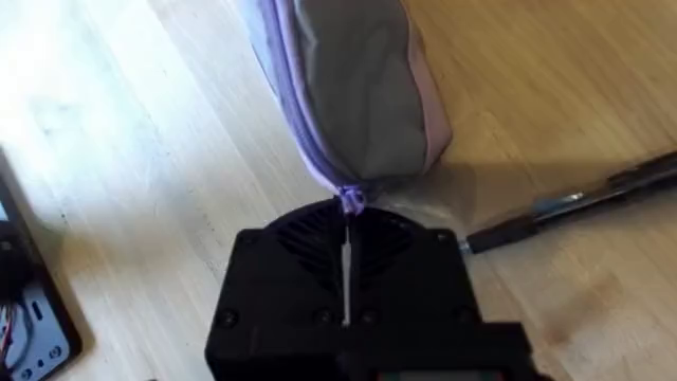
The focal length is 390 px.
Which one is more in the foreground, the bag at pixel (x=354, y=95) or the desk at pixel (x=126, y=159)? Return JSON. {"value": "bag"}
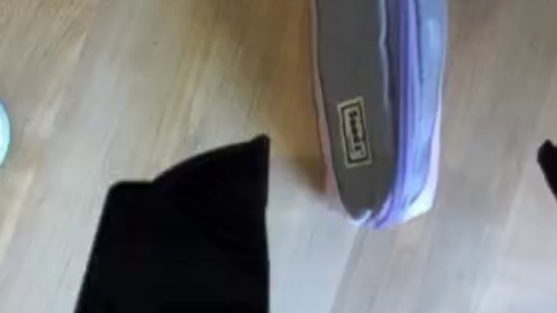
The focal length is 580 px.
Which one is more in the foreground, the surface at (x=104, y=8) or the bag at pixel (x=381, y=38)? Return JSON. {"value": "bag at pixel (x=381, y=38)"}
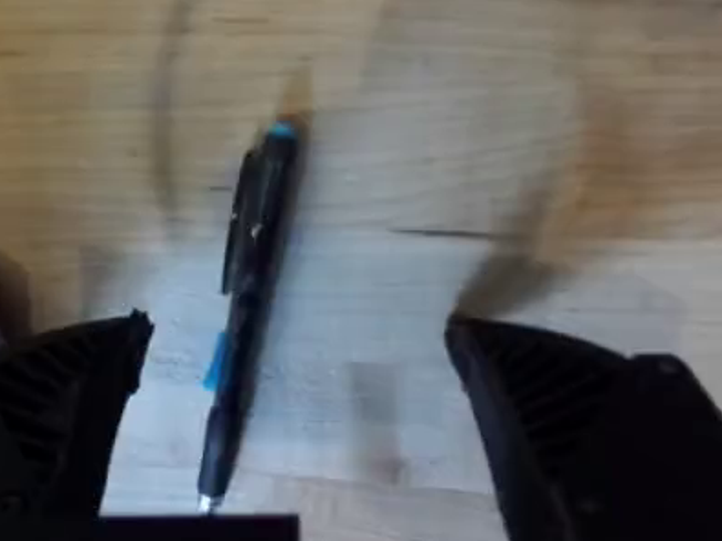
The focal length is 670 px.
Which one is more in the foreground, the surface at (x=340, y=529) or the surface at (x=359, y=172)? Return JSON. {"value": "surface at (x=359, y=172)"}
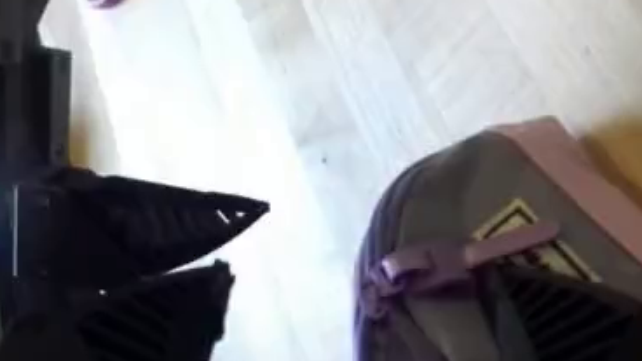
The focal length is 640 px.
Which one is more in the foreground, the surface at (x=152, y=257) or the surface at (x=119, y=89)? Return JSON. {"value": "surface at (x=152, y=257)"}
